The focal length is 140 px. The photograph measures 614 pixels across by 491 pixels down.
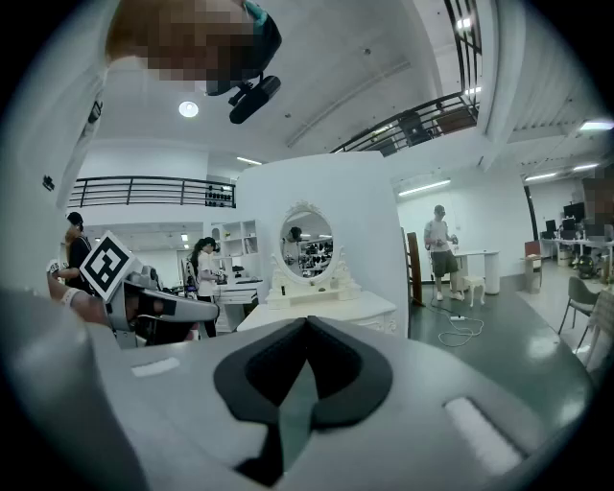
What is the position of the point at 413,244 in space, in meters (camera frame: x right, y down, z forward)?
(1.893, -0.026, 2.239)

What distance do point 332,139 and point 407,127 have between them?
332.7cm

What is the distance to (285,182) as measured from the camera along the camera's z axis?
2032 millimetres

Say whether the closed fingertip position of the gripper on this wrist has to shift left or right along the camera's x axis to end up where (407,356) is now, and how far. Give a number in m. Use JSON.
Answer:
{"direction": "right", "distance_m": 0.052}

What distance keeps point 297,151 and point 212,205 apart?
12.358 ft

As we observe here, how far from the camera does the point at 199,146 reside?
10.592ft

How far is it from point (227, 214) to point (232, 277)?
2063 millimetres

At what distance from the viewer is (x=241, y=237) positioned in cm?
238.4

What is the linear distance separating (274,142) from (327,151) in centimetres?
211.1

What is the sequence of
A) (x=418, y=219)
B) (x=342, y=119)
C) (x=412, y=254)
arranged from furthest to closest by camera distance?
(x=342, y=119) > (x=418, y=219) > (x=412, y=254)

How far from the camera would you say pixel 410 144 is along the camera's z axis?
2068 mm

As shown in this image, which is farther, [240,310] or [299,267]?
[240,310]

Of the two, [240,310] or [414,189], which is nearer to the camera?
[240,310]

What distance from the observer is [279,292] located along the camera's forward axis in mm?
1083

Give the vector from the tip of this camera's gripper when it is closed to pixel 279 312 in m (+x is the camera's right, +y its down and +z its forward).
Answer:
(-0.186, 0.426, 0.868)

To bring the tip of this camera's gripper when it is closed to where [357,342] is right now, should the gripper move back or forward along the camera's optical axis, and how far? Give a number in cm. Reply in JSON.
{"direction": "back", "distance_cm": 4.1}

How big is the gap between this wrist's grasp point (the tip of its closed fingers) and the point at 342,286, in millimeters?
1091

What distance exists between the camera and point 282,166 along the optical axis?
210.3cm

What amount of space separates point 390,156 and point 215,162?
5043mm

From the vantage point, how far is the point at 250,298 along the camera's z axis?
181.2cm

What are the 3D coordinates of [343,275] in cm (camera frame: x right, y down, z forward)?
(30.6, 24.8, 115.2)

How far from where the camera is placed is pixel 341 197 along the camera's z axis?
55.93 inches

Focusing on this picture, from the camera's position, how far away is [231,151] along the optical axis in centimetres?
387.1

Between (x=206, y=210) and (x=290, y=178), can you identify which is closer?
(x=290, y=178)

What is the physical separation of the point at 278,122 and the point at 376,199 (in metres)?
4.61

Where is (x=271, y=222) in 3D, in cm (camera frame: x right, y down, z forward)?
(-54.2, -36.8, 221.2)

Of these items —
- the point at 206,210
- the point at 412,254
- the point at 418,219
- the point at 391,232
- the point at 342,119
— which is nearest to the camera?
the point at 391,232
